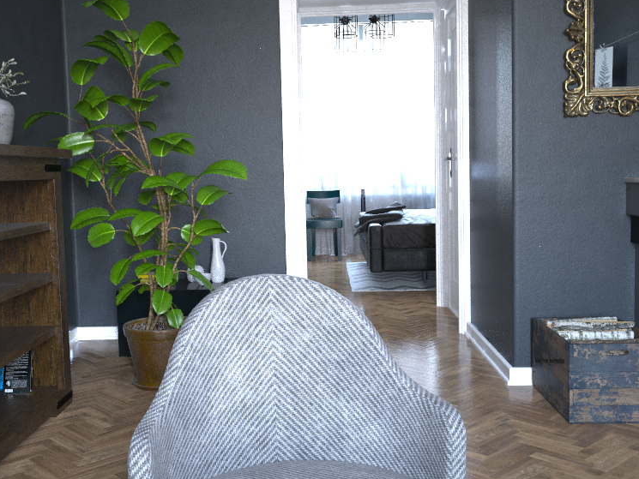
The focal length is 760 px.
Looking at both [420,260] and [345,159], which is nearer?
[420,260]

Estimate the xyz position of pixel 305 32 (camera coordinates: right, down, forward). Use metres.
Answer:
(-0.17, -2.49, 9.13)

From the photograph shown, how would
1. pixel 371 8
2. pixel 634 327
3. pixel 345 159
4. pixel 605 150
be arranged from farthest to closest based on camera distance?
pixel 345 159, pixel 371 8, pixel 605 150, pixel 634 327

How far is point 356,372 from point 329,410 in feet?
0.36

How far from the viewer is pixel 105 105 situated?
3552mm

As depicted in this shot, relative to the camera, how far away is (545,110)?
3.58 meters

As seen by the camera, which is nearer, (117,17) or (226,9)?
(117,17)

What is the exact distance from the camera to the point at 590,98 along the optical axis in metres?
3.54

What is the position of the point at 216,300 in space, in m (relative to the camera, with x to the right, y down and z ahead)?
(-0.22, 0.13, 1.63)

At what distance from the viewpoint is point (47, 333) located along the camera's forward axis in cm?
328

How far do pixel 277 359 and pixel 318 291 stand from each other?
176 mm

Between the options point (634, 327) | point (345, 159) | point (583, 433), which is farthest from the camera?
point (345, 159)

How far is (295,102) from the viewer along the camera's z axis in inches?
184

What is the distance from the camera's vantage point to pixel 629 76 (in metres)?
3.54

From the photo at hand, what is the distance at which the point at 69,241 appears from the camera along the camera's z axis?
4.73 m

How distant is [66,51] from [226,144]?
1162mm

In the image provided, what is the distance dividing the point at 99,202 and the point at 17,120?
3.06 ft

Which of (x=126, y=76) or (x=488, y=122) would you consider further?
(x=126, y=76)

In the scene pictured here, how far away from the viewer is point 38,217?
3.38 meters

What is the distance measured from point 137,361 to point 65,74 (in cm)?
206

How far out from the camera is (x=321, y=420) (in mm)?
1691

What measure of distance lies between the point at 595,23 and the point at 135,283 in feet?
9.49

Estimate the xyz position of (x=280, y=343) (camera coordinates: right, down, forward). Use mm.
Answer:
(-88, 230, 1688)
